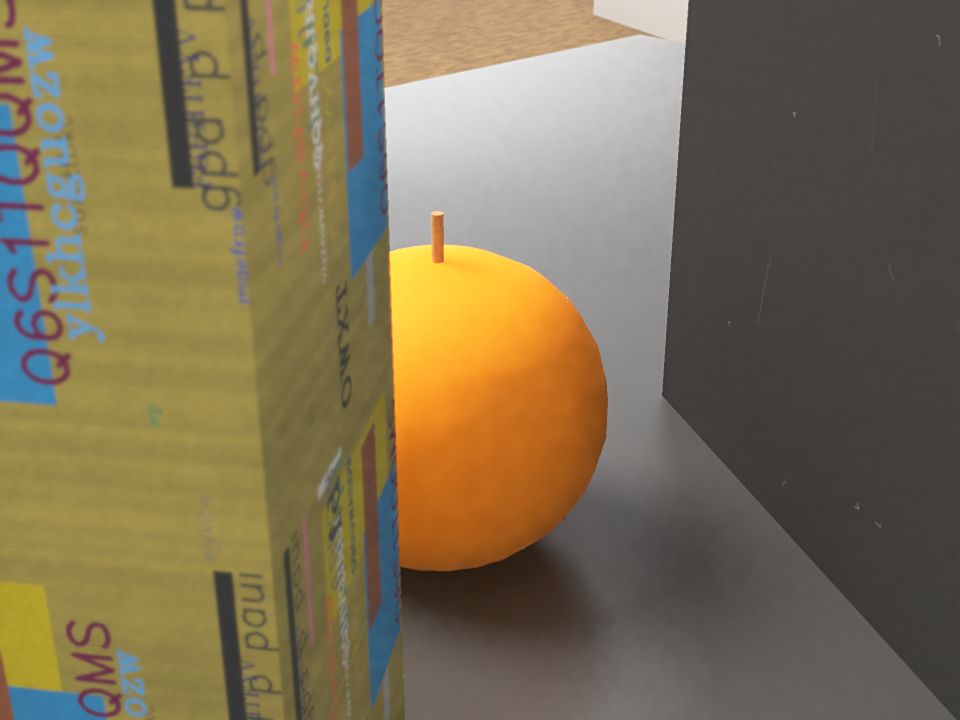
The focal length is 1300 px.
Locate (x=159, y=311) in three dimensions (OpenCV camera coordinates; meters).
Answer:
(-0.030, -0.005, 0.124)

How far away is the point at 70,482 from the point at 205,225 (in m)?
0.034

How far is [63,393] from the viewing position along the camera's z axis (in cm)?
12.9

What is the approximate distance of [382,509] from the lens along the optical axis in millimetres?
187

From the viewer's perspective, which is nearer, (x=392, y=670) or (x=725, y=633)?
(x=392, y=670)

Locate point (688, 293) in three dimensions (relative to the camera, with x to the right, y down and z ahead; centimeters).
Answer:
(5.3, -1.7, 32.8)

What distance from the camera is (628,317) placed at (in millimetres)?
401

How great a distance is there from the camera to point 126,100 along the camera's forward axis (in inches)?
4.52

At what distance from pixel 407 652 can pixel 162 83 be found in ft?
0.532

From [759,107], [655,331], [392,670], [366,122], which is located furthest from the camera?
[655,331]

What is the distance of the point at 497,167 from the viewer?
0.542 m

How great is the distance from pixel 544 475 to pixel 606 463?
0.071m

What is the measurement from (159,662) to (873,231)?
0.521 feet

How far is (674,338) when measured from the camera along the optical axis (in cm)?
34.0

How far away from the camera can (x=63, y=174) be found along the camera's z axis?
0.119m

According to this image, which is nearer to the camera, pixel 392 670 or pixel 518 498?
pixel 392 670

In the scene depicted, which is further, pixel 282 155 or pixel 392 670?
pixel 392 670

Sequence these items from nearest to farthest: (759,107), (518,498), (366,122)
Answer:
(366,122) < (518,498) < (759,107)

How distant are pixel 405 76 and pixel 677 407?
163.99 inches

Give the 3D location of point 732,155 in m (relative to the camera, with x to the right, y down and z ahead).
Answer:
(0.057, -0.046, 0.295)

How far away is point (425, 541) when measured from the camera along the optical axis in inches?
9.92

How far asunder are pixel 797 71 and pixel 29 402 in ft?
0.600

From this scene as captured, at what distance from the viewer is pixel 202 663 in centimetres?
14.1
